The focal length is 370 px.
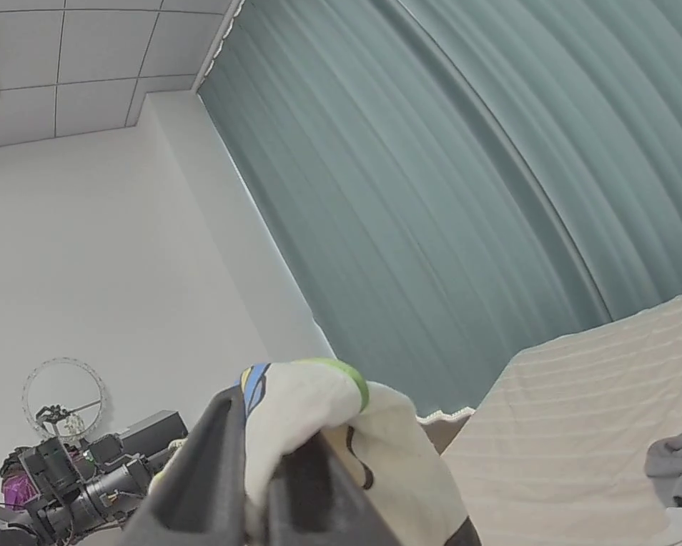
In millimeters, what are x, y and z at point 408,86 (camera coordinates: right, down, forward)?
(347, -840, 1605)

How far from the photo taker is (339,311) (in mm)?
2462

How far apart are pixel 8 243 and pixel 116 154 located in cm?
110.0

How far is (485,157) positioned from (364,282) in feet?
3.311

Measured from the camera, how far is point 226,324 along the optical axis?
8.215ft

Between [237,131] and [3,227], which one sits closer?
[3,227]

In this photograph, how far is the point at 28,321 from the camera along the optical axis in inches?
68.60

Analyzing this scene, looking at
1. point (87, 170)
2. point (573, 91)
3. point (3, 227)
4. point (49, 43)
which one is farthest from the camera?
point (87, 170)

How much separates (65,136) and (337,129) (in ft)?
6.967

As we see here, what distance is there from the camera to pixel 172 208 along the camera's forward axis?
2547mm

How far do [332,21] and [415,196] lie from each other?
102.0 centimetres

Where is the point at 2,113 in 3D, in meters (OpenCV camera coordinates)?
(-2.203, -0.979, 1.613)

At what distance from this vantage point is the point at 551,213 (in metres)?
1.437

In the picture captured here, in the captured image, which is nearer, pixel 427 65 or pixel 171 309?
pixel 427 65

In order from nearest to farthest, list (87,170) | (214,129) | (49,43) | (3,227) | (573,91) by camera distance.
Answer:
(573,91), (49,43), (3,227), (87,170), (214,129)

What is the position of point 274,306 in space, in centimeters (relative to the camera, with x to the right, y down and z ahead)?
(-43.5, 23.2, 246.4)

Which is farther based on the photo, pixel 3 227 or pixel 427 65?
pixel 3 227

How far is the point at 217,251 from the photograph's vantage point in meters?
2.347

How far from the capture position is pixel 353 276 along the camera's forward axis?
2.282 m

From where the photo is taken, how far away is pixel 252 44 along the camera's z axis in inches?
82.87

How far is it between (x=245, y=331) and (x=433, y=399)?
122.8 centimetres

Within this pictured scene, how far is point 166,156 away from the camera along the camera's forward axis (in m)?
2.417

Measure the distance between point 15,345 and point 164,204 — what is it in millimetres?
1452
